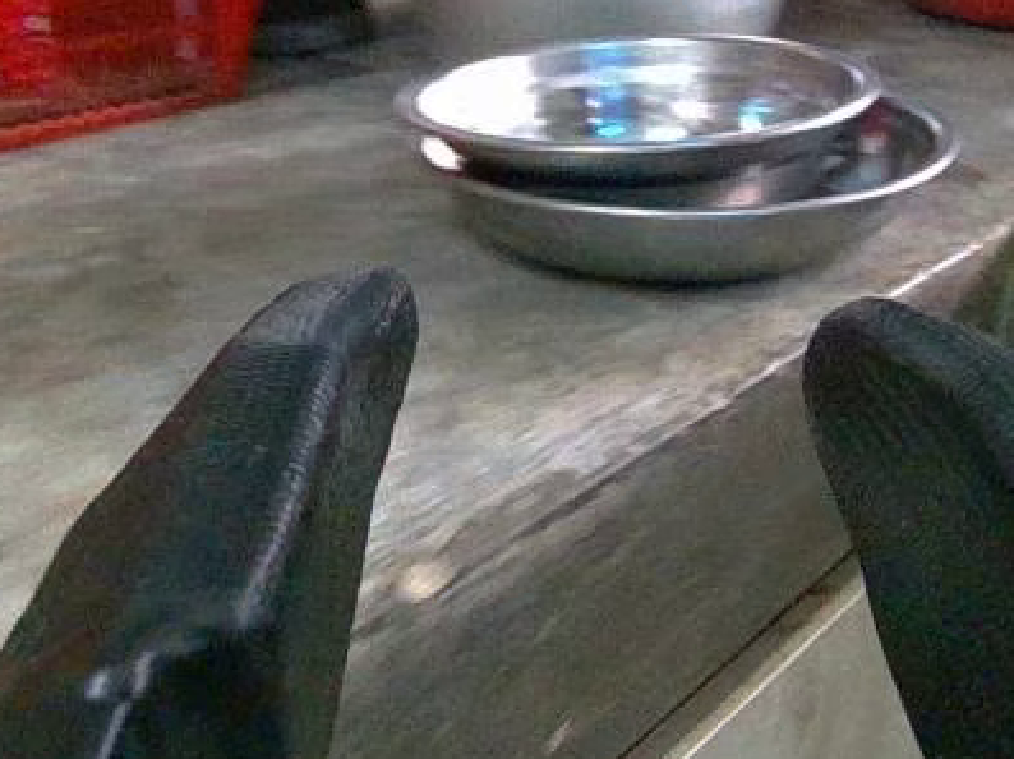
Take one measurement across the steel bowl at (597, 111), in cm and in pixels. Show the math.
Physical span ≈ 13.5 cm
Edges: (410, 121), (875, 98)
Apparent span = √((875 − 410)² + (121 − 98)²) = 466 px
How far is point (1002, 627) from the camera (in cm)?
6.7
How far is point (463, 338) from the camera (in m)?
0.262
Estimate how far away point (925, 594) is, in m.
0.078
